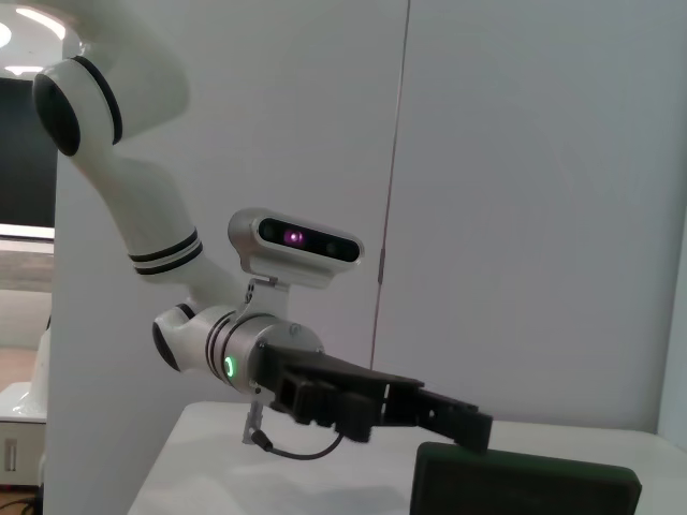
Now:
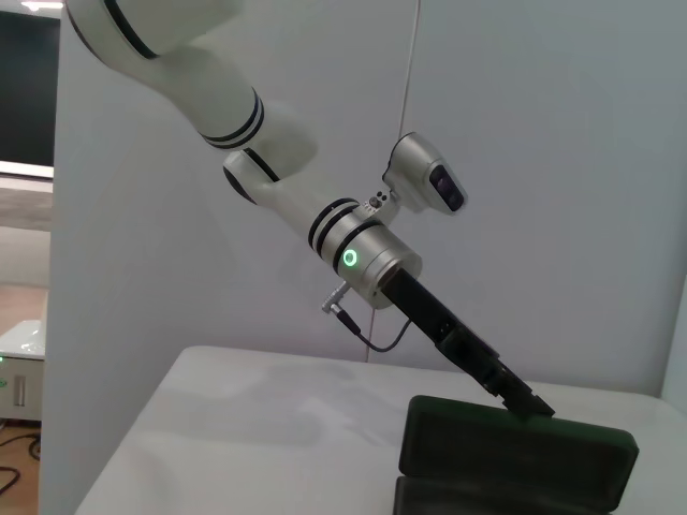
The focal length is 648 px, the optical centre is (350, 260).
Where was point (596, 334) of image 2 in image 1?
[590, 373]
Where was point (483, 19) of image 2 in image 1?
[463, 77]
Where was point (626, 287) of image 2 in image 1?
[615, 325]
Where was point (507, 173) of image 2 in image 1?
[494, 220]
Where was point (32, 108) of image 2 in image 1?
[18, 170]
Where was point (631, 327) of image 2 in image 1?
[623, 365]
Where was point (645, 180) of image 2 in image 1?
[626, 222]
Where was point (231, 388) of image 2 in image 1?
[236, 444]
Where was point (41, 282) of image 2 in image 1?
[28, 343]
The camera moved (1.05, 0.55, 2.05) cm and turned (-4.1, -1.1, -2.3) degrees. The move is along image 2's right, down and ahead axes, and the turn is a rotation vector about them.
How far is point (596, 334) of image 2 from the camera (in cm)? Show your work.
Same point in image 1: (590, 373)
Lens distortion: small
With the camera's turn undone = (590, 373) rotated by (4.1, 1.1, 2.3) degrees = (598, 336)
Shift in x = 598 - 596 = 2 px, too small to triangulate
Depth by eye: about 84.3 cm
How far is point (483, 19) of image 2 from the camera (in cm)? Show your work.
Same point in image 1: (463, 77)
Lens distortion: small
With the camera's turn undone = (463, 77) rotated by (4.1, 1.1, 2.3) degrees = (487, 30)
Shift in y = 30 - 19 = 11 px
Pixels from centre = 30 - 260 = -230 px
Depth = (focal length * move down - pixels from centre * move ahead) / shift = (648 * 0.55 - (-230) * 2.05) / 11 = (356.4 - (-471.5)) / 11 = 827.9 / 11 = 75.3 cm
